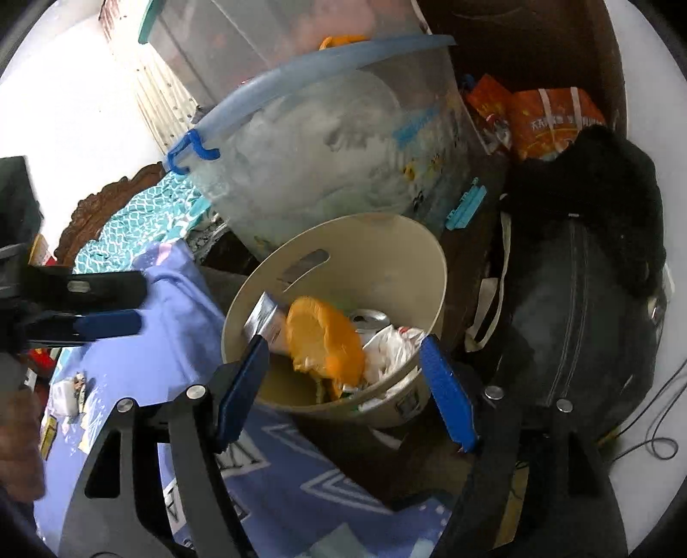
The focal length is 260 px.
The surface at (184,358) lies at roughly 0.199 metres from the camera.
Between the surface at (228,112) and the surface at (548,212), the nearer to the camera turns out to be the surface at (228,112).
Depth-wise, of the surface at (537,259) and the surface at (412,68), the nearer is the surface at (412,68).
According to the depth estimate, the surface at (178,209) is 0.893 metres from the camera.
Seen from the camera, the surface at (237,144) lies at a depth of 0.272 metres.
